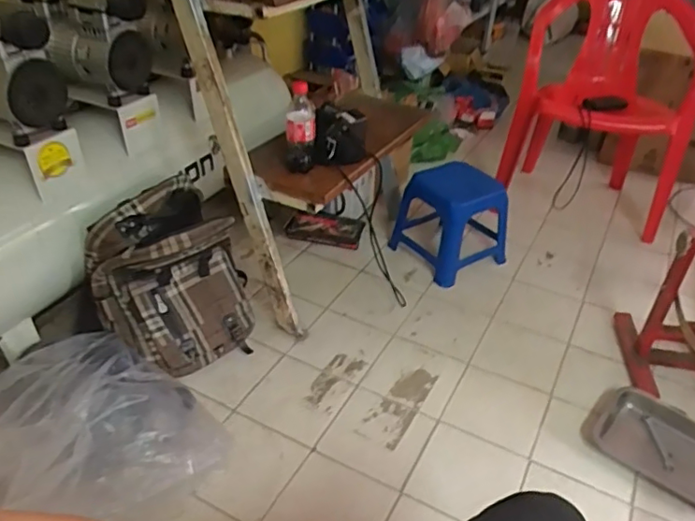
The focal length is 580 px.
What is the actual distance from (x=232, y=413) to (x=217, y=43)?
906 millimetres

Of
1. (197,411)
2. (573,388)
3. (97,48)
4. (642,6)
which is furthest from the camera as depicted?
(642,6)

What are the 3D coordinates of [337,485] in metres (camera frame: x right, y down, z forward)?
(-0.020, 0.431, 1.101)

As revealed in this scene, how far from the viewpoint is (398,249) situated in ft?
5.507

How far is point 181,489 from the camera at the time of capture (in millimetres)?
1044

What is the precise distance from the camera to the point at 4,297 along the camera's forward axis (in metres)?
0.982

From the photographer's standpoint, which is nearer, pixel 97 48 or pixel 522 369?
pixel 97 48

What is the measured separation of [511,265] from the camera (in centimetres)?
166.5

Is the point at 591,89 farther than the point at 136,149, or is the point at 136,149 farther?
the point at 591,89

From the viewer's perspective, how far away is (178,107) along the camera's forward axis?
4.389 feet

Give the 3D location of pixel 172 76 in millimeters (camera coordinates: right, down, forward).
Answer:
(-388, -409, 1290)

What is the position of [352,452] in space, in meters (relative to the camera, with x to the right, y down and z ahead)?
(0.010, 0.387, 1.160)

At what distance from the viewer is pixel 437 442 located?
3.896 ft

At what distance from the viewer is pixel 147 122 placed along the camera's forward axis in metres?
1.162

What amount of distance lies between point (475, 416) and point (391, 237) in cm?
66.0

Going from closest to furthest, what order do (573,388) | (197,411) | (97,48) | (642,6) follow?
(97,48)
(197,411)
(573,388)
(642,6)

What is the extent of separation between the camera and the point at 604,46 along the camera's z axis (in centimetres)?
174.9

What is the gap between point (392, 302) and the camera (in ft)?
4.931

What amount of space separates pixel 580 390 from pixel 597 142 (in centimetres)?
119.4

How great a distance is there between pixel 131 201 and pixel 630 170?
1.779 m

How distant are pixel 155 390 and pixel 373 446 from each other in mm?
444

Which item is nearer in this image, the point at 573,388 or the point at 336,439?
the point at 336,439

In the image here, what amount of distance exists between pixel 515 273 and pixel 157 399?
1034 millimetres
